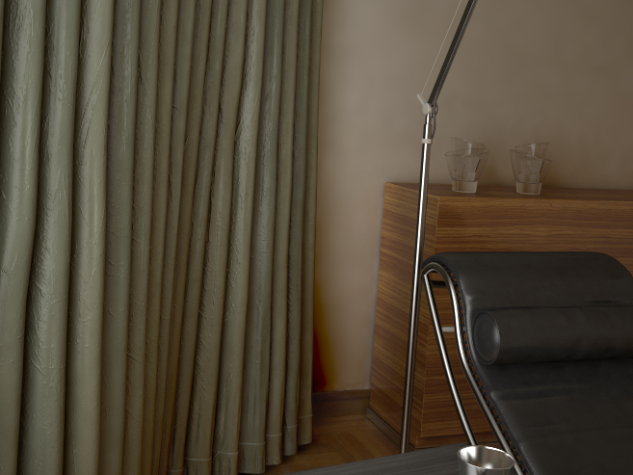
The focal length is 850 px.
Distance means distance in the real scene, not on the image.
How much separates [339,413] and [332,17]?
1484 mm

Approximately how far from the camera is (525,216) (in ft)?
9.62

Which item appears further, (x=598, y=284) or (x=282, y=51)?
(x=282, y=51)

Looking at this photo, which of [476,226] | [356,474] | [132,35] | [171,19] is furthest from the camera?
[476,226]

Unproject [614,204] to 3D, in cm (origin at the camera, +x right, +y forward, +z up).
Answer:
(107, 306, 12)

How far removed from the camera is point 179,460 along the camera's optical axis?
2.49m

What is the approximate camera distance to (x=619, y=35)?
3.47 m

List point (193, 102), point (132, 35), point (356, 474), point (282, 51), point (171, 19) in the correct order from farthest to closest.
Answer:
1. point (282, 51)
2. point (193, 102)
3. point (171, 19)
4. point (132, 35)
5. point (356, 474)

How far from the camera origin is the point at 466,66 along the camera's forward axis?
10.7ft

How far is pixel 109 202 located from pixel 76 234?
0.12 metres

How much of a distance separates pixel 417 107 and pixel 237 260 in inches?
41.9

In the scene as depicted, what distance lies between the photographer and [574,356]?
2152 mm

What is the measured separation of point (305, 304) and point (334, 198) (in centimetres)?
45

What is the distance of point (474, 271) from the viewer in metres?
2.25

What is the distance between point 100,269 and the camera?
184 cm

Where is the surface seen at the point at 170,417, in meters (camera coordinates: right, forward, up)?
(-0.40, 2.37, -0.48)

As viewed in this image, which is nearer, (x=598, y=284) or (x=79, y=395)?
(x=79, y=395)

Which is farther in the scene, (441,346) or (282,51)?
(282,51)

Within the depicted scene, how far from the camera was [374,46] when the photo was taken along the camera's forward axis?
3101 millimetres

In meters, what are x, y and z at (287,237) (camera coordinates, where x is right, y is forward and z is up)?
(-0.09, 2.71, 0.00)

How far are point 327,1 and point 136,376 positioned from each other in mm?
1579

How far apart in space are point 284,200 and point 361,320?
0.78 m

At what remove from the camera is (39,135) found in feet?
5.37
